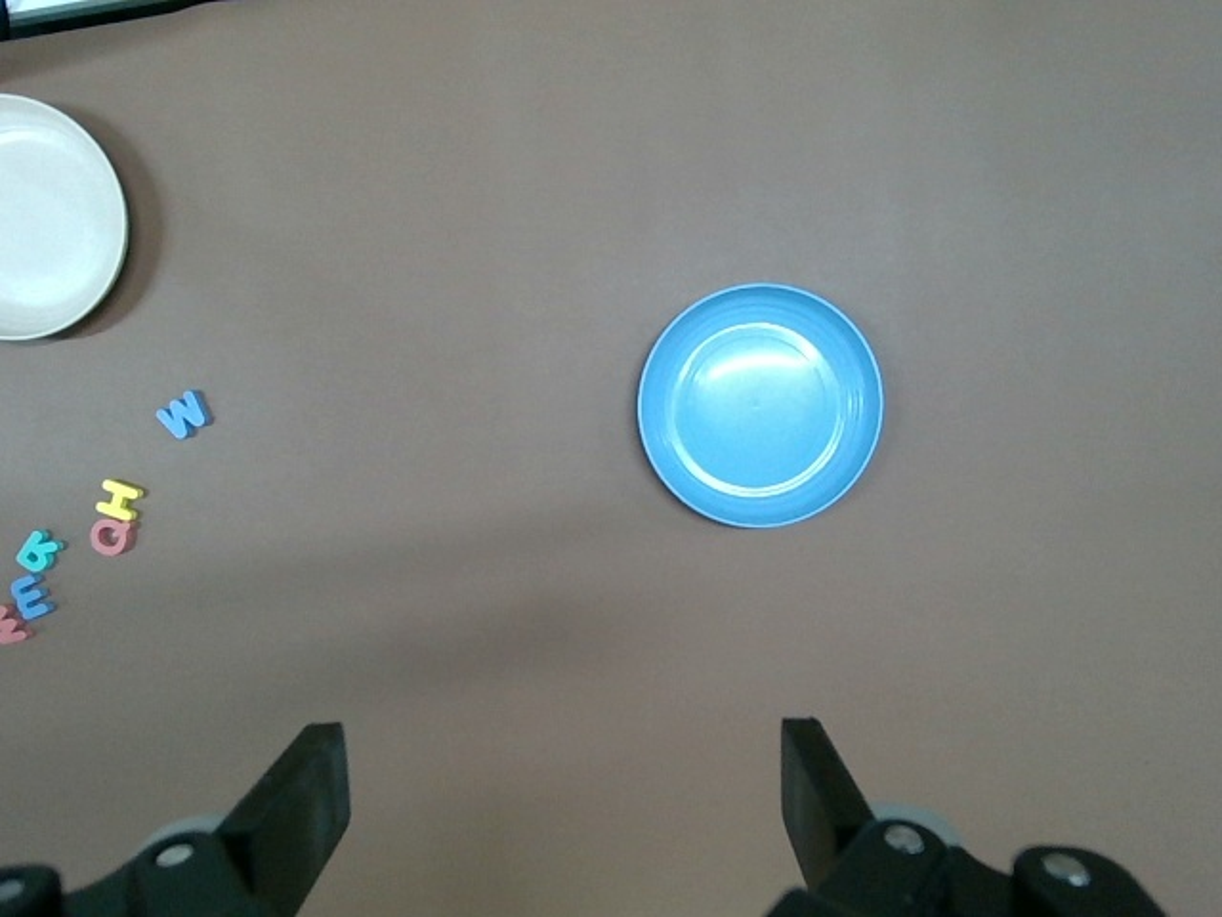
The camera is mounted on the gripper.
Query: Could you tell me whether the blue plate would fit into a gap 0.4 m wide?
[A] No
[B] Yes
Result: [B] Yes
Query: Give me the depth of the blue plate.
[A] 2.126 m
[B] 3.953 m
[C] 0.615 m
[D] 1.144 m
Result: [C] 0.615 m
